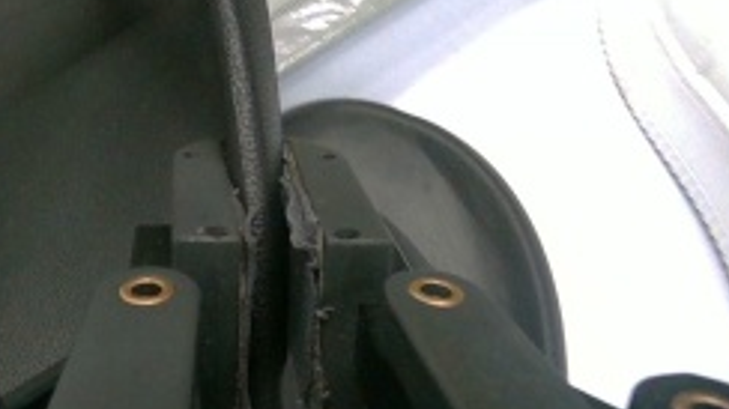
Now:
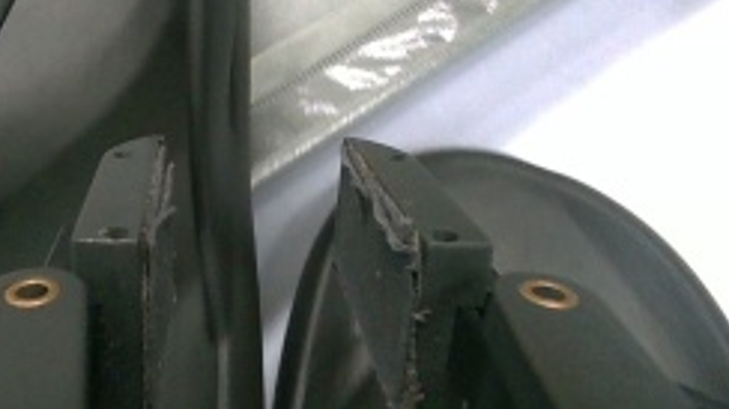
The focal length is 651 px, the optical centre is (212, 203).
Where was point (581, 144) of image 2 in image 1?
[450, 99]
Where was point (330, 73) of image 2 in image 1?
hidden
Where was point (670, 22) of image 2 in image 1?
[530, 0]
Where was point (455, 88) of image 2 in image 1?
[353, 54]
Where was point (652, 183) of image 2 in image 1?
[503, 130]
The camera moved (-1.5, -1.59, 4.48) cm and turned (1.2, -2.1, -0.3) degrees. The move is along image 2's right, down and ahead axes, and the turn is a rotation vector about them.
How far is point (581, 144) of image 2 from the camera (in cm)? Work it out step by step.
Match in image 1: (450, 99)
Lens distortion: small
Without the rotation = (450, 99) rotated by (-1.2, 2.1, 0.3) degrees = (477, 113)
Shift in x = 477 - 581 = -104 px
Pixels from centre = 477 - 212 = 265 px
Depth = (focal length * move right - pixels from centre * move ahead) / shift = (651 * (-1.5) - 265 * 4.48) / (-104) = (-976.5 - 1187.2) / (-104) = -2163.7 / (-104) = 20.8 cm
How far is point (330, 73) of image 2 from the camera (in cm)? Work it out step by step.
Match in image 1: hidden, so can't triangulate
Depth: about 22.4 cm
